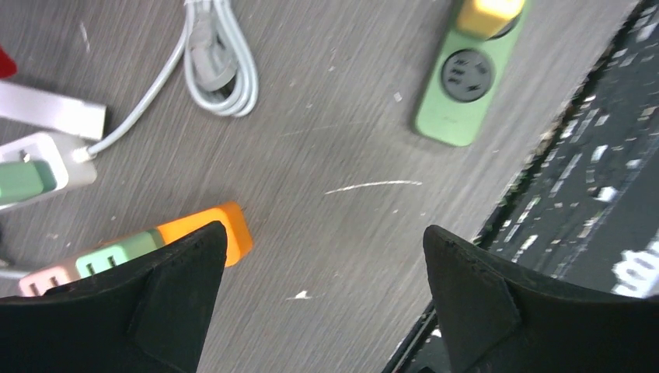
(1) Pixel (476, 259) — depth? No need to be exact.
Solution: 96mm.
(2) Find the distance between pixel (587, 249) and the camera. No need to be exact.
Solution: 270mm.
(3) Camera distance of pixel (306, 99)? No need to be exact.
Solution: 275mm.
